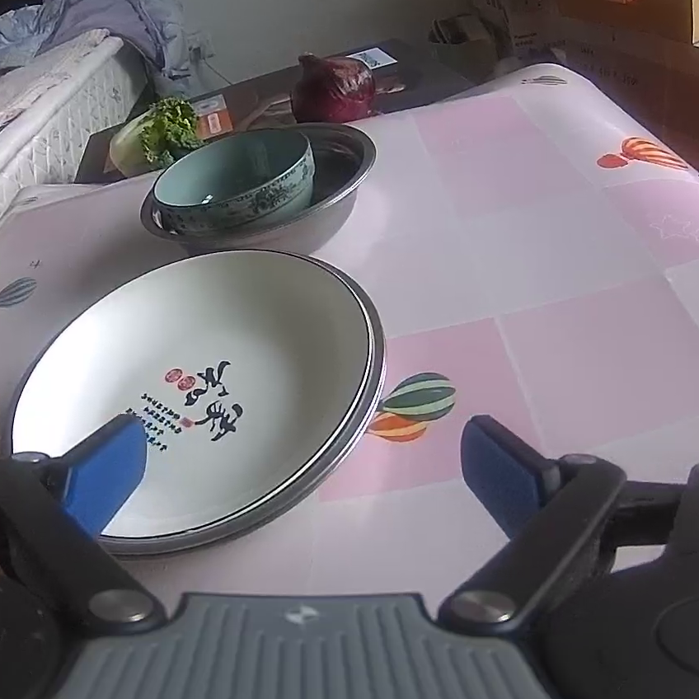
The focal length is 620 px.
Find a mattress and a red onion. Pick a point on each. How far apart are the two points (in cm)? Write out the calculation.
Mattress: at (20, 129), depth ~ 90.8 cm
Red onion: at (335, 88), depth ~ 65.6 cm
Gap across the image ~ 49.5 cm
Depth gap = 90.8 - 65.6 = 25.2 cm
Straight-line distance = sqrt(gap across the image**2 + depth gap**2) = sqrt(49.5**2 + 25.2**2) = 55.5 cm
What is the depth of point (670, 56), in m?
0.819
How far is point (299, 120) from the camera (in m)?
0.688
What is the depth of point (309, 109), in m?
0.673
